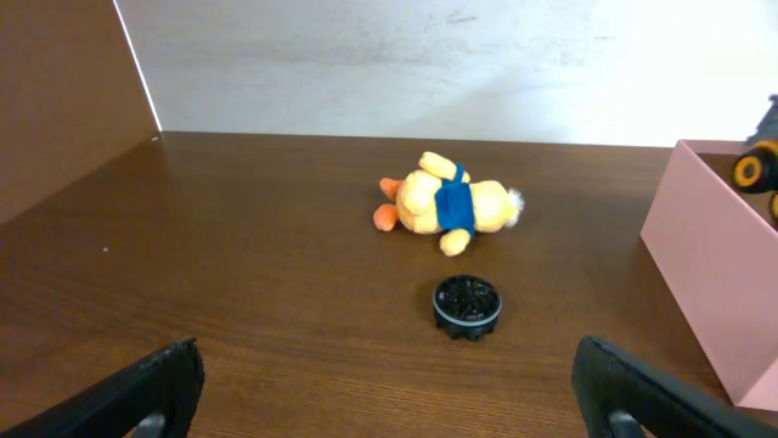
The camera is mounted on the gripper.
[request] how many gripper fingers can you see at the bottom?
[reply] two
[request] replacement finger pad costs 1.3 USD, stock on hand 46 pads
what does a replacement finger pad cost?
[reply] A replacement finger pad costs 1.3 USD.
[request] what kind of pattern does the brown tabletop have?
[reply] wood grain lines
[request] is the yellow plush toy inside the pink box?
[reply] No, it's lying out on the brown surface.
[request] If the gripper were to line up with the spot seen at (450,207), would it shift left or right?
[reply] right
[request] Is the small black ribbed disc seen at (469,304) located at the right of the gripper, in this picture? Yes or no?
[reply] yes
[request] Is the gripper going to be short of the small black ribbed disc seen at (469,304) even after moving 100 mm in the direction it points? Yes or no?
[reply] yes
